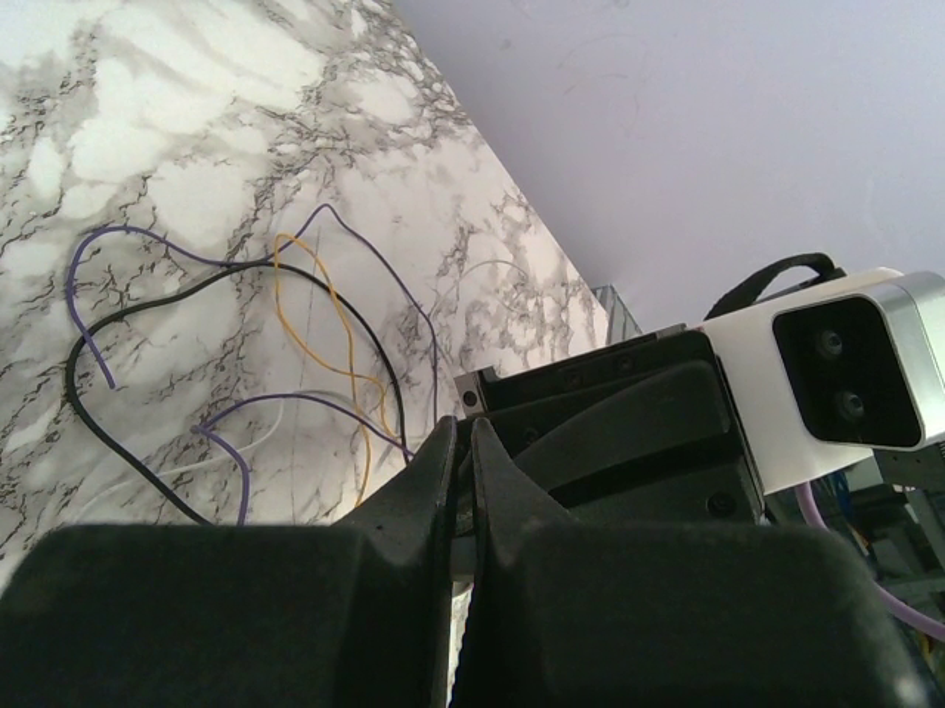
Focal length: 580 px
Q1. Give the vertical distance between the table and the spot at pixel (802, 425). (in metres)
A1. 0.197

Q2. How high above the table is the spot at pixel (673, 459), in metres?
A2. 0.163

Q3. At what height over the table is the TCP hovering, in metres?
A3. 0.129

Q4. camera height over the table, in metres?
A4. 0.218

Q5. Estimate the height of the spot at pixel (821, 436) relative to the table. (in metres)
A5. 0.200

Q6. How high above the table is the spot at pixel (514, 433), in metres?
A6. 0.118

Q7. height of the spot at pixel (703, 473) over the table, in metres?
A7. 0.170

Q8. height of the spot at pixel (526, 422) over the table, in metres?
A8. 0.123

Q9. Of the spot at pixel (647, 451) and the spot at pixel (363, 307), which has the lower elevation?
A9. spot at pixel (363, 307)

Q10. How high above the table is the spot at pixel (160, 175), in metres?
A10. 0.000

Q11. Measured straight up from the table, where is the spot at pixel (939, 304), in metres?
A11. 0.239

